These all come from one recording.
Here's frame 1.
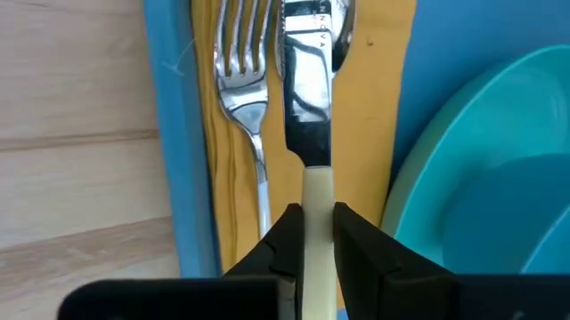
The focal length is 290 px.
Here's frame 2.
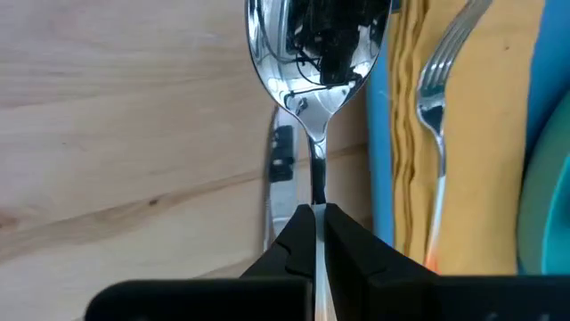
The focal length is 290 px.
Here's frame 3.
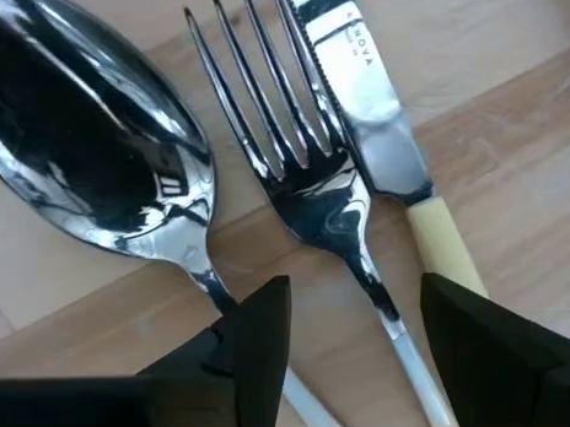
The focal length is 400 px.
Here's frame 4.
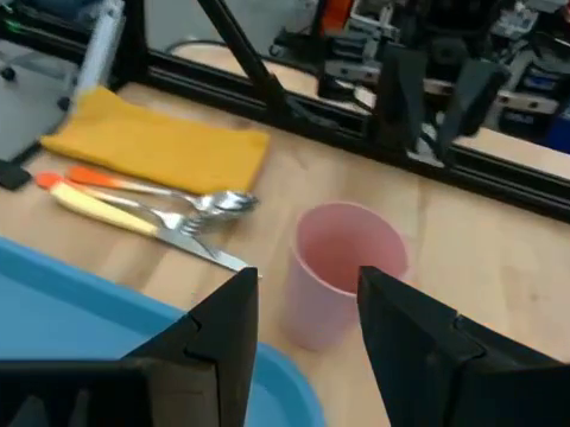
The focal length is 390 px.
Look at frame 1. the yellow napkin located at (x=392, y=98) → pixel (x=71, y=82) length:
16.7 cm
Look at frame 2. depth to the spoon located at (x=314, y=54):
9.3 cm
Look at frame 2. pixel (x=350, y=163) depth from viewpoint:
16.7 cm
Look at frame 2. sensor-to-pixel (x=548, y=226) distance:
20.0 cm
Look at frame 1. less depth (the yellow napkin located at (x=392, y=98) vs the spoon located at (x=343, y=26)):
the spoon
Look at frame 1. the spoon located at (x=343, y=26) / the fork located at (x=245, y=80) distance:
5.5 cm
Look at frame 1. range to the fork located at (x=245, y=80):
13.3 cm
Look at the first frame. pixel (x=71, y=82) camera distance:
11.7 cm
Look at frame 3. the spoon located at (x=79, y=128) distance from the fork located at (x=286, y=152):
4.8 cm
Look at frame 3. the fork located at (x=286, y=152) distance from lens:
10.6 cm
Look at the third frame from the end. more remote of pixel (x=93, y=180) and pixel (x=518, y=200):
pixel (x=518, y=200)
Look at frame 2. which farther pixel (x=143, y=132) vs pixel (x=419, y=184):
pixel (x=419, y=184)
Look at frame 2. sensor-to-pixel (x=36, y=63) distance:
10.5 cm
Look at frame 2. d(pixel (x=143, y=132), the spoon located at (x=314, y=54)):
8.0 cm
